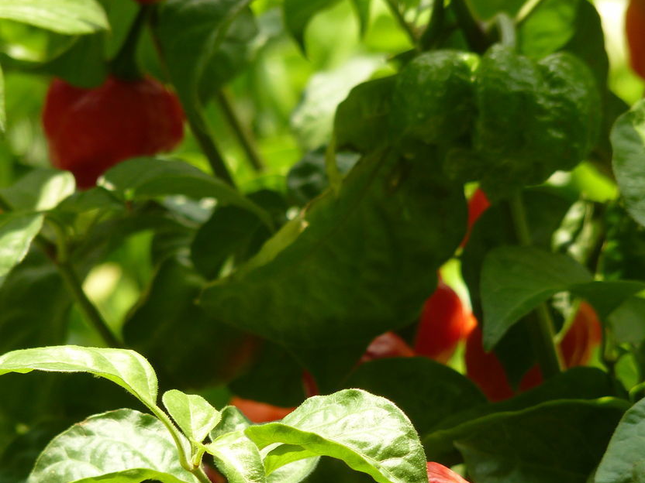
How wide is the large green leaf at (x=332, y=270) where the fingers would close on it (metres)? Answer in JSON.

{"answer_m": 0.043}

The large green leaf at (x=332, y=270) — depth (metres)? Answer in JSON.

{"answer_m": 0.517}

